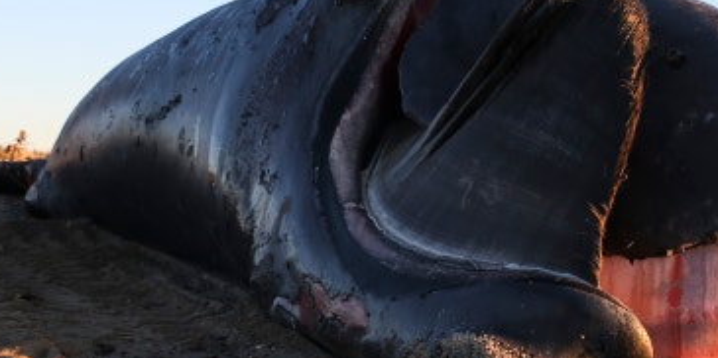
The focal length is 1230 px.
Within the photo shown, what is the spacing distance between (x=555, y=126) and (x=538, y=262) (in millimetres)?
432

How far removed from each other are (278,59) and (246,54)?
0.97 feet

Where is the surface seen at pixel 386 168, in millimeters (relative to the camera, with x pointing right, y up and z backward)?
(84, 33, -3761)

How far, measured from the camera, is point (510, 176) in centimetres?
335

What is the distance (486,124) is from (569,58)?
298 millimetres

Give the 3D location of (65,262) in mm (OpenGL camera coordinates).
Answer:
(-1313, -374, -5596)

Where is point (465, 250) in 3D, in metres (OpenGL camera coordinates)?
(0.28, -0.19, -3.28)

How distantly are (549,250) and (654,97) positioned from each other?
0.58 metres

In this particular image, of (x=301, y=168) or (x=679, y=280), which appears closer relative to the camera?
(x=679, y=280)

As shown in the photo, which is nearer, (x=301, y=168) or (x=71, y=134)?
(x=301, y=168)

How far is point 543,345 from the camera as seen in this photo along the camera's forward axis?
9.36 ft

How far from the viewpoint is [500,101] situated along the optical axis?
3486 millimetres

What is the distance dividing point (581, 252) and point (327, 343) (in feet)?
2.69

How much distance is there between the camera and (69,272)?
212 inches

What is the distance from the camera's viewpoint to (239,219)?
14.3ft

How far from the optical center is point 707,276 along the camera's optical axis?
3.28 metres

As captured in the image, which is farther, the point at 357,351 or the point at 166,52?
the point at 166,52

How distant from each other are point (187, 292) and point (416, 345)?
1.90m

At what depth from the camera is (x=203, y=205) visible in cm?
475

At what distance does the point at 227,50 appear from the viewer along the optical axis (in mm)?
4920

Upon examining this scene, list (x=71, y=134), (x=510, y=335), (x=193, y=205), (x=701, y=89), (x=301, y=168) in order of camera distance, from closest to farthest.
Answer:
(x=510, y=335) → (x=701, y=89) → (x=301, y=168) → (x=193, y=205) → (x=71, y=134)

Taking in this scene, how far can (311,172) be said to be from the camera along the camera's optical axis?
3.92m

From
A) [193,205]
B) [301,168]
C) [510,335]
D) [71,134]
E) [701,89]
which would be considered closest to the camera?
[510,335]
